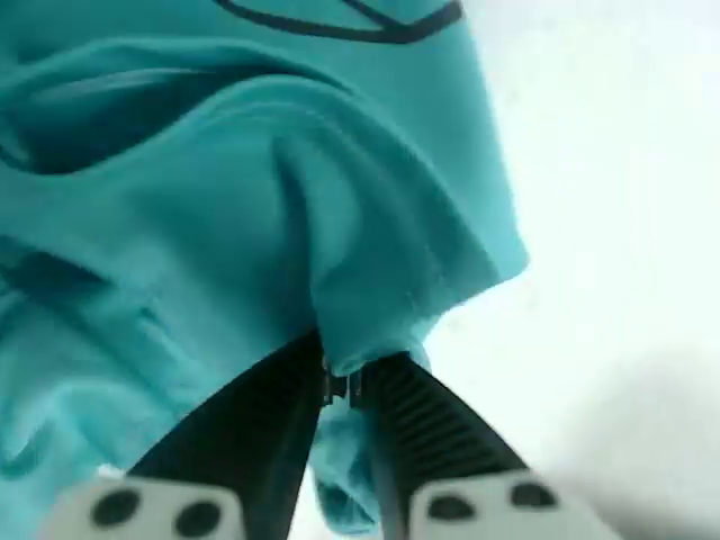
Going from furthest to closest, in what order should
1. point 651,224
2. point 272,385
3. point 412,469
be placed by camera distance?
point 651,224 > point 272,385 > point 412,469

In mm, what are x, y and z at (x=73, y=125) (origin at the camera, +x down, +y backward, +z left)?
(-35, -124, 72)

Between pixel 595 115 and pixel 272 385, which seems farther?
pixel 595 115

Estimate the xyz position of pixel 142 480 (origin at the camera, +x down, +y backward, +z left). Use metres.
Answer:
(0.032, -0.077, 0.034)

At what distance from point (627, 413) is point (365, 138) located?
0.137m

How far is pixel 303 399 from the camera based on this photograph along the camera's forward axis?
0.106 meters

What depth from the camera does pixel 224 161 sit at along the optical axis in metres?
0.128

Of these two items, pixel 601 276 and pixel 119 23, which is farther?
pixel 601 276

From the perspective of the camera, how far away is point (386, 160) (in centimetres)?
12.9

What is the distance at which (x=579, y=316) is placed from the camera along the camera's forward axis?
0.546ft

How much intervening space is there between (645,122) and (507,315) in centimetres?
6.9

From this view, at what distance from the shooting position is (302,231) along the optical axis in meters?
0.134

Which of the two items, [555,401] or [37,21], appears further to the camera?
[555,401]

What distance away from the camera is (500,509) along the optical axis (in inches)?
2.88

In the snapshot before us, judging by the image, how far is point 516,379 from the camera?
0.173 metres

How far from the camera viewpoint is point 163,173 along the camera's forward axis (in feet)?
0.418

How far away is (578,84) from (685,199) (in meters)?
0.051

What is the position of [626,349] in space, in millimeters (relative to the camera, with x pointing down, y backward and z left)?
(27, -172, -87)

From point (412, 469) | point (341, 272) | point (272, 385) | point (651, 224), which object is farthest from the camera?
point (651, 224)

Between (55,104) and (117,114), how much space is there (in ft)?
0.046

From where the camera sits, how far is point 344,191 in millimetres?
131

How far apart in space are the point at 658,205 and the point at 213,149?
5.15 inches

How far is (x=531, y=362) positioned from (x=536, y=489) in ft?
0.323
